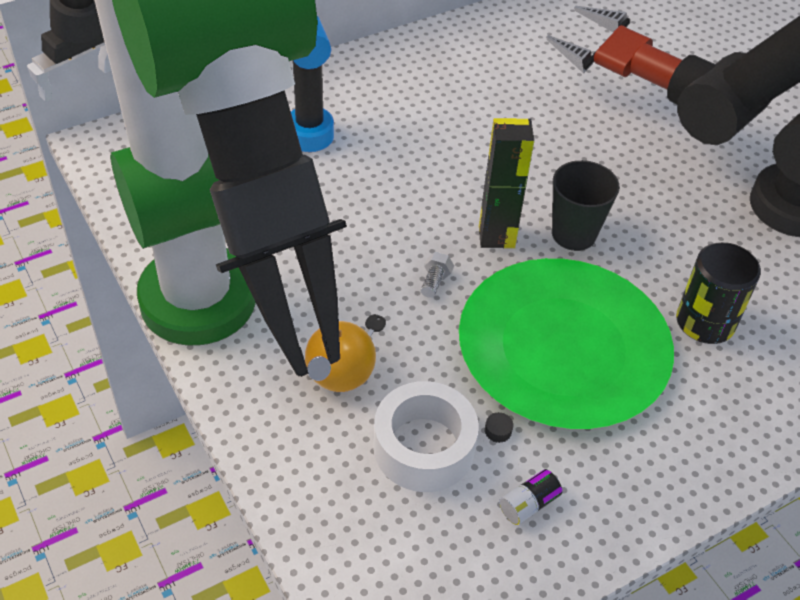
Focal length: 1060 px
Camera distance of point column 349, row 455 in centimetres? Say it as you would aloud.
One hundred seventeen centimetres

distance from camera to the coin seen at column 319, row 368 in centimetres? Say it as you would aloud.
Eighty-three centimetres

If I'm looking through this camera, how far away is the cup seen at column 584, row 189 in centimetres? Say it as you would aloud.
One hundred thirty-eight centimetres

